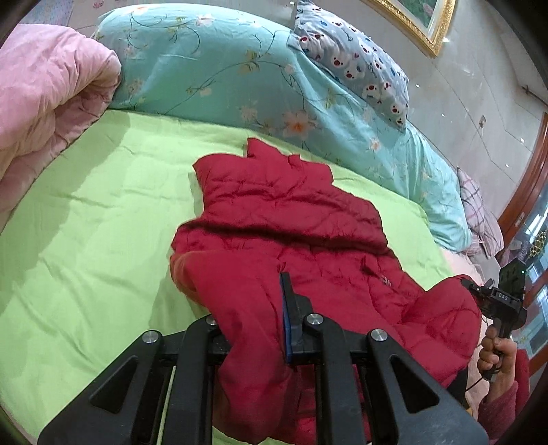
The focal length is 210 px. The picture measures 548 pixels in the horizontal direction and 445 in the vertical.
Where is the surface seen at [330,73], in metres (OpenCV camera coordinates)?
(0.206, -0.463, 0.504)

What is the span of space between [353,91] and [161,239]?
712mm

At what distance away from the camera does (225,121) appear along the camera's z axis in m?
0.545

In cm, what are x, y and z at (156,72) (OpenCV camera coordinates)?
(-28.1, -39.9, 39.5)

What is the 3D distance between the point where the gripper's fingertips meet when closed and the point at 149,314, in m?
0.178

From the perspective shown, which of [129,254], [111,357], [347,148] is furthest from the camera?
[347,148]

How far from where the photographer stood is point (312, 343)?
69mm

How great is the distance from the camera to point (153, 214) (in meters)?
0.322

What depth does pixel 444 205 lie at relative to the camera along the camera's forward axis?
798 millimetres

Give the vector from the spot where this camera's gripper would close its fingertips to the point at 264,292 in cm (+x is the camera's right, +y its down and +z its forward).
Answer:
(0.1, -0.4, -3.9)

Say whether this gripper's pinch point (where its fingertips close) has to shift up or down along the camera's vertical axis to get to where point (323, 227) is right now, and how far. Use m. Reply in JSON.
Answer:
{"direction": "up", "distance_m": 0.029}

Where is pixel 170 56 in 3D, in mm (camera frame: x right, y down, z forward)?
(-240, -429, 374)

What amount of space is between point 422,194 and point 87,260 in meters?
1.196

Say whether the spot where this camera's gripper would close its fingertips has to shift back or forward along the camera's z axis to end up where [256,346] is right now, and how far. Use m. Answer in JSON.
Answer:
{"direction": "back", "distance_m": 0.060}

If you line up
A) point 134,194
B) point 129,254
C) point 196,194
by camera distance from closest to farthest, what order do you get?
1. point 129,254
2. point 134,194
3. point 196,194

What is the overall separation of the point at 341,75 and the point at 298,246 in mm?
563

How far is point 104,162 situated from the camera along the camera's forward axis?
344 millimetres

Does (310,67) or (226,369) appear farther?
(310,67)

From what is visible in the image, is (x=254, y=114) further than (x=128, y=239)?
Yes

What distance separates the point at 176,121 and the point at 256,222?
16.14 inches

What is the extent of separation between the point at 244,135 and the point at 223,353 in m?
0.576

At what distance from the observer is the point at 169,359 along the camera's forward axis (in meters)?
0.062

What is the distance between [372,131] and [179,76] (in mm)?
657

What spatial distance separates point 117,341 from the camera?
0.559 ft

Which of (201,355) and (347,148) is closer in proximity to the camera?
(201,355)

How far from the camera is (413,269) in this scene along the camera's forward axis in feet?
1.592

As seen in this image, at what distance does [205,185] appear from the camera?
35.9 centimetres
